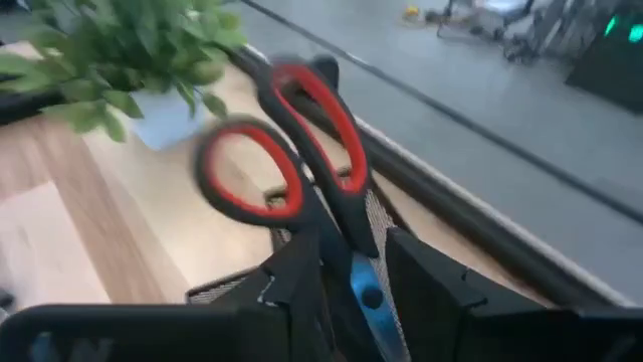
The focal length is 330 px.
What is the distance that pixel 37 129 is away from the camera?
1.044 ft

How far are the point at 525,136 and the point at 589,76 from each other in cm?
78.0

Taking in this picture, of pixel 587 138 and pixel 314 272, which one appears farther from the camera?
pixel 587 138

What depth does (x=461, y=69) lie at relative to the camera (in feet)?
7.15

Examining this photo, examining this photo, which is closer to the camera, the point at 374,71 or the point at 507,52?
the point at 374,71

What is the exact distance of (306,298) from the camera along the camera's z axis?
0.08m

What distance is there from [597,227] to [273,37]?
2191 mm

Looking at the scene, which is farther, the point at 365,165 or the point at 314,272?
the point at 365,165

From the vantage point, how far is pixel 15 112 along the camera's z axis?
1.048 ft

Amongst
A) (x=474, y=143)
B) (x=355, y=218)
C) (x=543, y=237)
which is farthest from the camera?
(x=474, y=143)

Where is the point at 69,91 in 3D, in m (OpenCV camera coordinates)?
(-0.169, -0.061, 0.216)

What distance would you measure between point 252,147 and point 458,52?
245.0 centimetres

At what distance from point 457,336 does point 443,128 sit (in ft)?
5.99

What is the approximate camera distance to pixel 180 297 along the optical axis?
217mm

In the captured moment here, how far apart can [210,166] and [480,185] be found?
1557mm

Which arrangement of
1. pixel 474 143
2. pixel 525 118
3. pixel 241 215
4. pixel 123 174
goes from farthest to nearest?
pixel 525 118, pixel 474 143, pixel 123 174, pixel 241 215

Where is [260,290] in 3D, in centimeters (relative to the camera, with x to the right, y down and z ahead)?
(-1.2, 2.1, 6.4)

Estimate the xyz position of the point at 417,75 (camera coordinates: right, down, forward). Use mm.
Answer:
(606, -683, 2101)

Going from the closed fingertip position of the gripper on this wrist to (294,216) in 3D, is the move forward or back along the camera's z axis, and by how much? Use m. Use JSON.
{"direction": "forward", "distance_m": 0.024}

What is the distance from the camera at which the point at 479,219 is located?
0.835 feet

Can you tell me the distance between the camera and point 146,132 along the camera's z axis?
28.4 cm

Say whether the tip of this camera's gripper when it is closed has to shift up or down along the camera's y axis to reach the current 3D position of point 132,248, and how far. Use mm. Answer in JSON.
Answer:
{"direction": "down", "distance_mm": 30}

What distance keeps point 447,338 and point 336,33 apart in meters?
2.65

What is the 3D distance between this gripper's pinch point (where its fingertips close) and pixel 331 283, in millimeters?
42

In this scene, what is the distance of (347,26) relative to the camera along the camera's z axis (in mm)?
2539

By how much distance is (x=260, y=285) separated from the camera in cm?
6.6

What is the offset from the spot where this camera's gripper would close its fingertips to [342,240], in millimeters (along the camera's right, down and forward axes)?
(-2, 8, 37)
